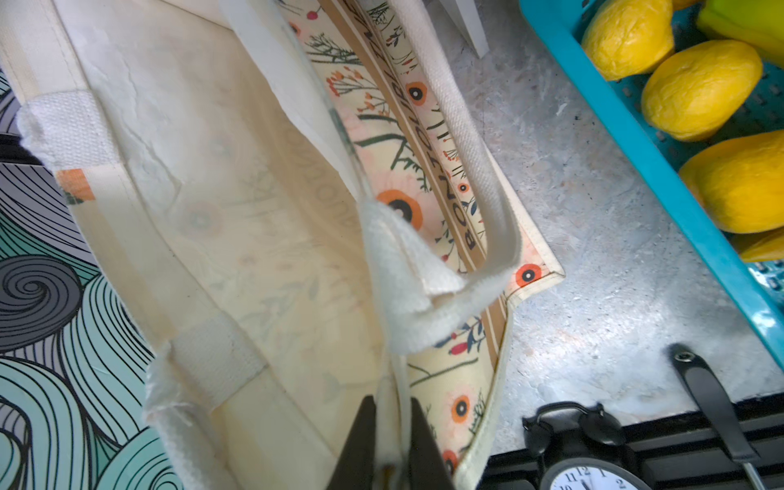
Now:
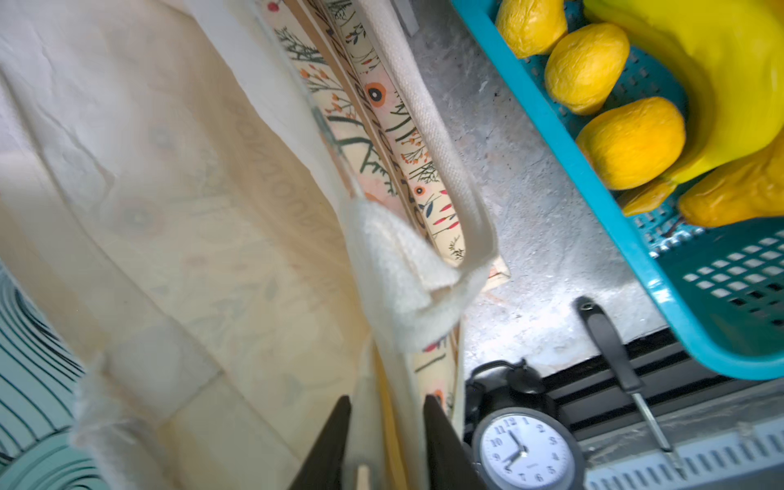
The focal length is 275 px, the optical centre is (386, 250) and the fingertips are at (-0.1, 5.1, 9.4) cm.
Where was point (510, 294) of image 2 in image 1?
[586, 333]
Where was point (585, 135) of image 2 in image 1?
[695, 169]
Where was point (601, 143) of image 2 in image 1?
[720, 184]
